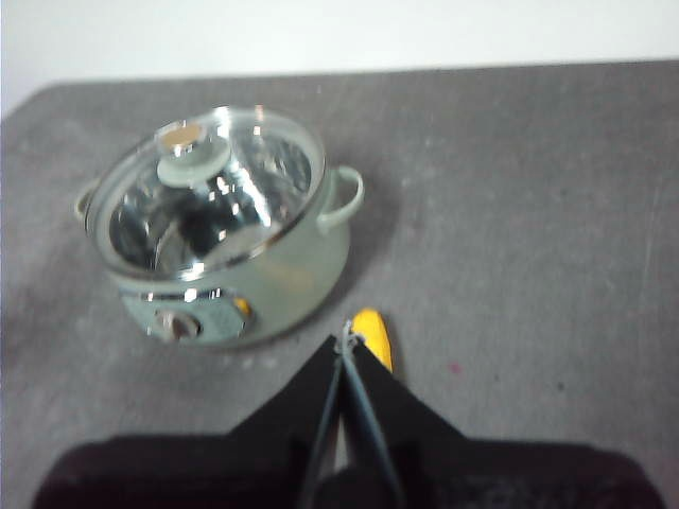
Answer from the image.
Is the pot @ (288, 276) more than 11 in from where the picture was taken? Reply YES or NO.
YES
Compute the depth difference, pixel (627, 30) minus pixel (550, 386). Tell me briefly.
Just about 9.2 in.
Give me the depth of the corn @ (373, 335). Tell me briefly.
About 17.1 in from the camera.
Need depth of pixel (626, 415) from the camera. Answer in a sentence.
I'd say 15.1 in.
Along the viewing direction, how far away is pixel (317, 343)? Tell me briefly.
Close to 18.9 in.
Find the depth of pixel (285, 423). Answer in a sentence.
Its depth is about 3.3 in.
